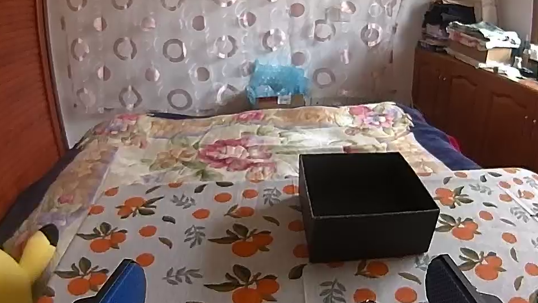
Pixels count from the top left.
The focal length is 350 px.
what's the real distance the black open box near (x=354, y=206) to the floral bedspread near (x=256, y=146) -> 88.7 cm
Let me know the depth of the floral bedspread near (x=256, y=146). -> 127.3 cm
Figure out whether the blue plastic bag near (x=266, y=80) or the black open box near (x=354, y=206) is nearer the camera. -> the black open box
